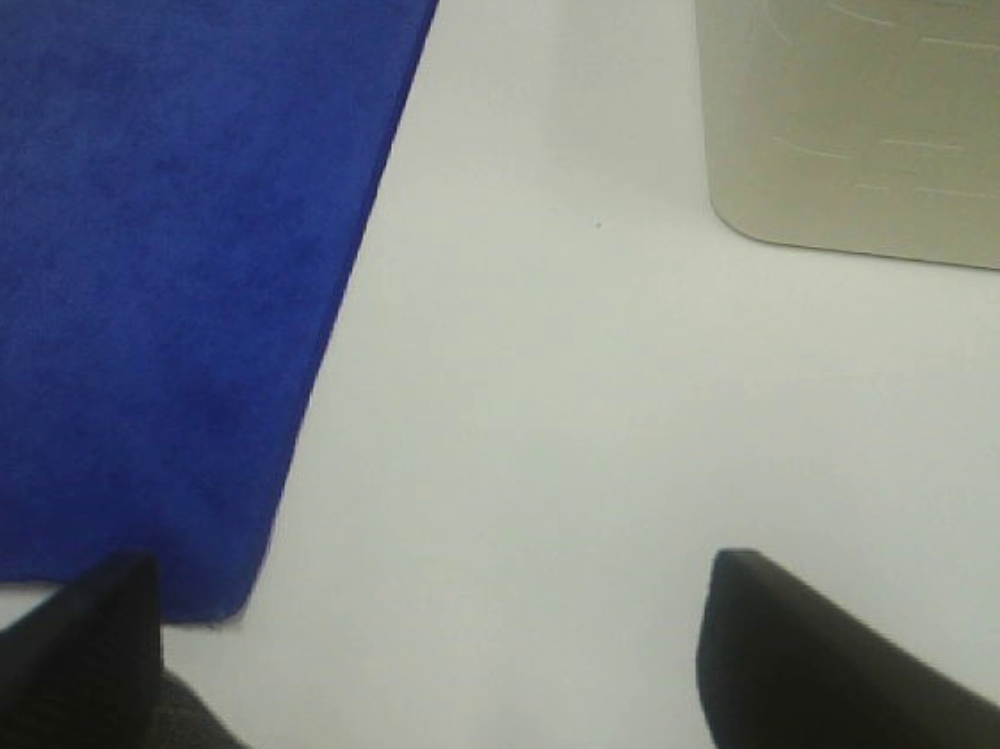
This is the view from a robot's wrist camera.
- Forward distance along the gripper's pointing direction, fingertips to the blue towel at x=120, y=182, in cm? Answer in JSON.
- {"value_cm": 35.9}
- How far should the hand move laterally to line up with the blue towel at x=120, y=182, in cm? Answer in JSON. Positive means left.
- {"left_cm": 14.9}
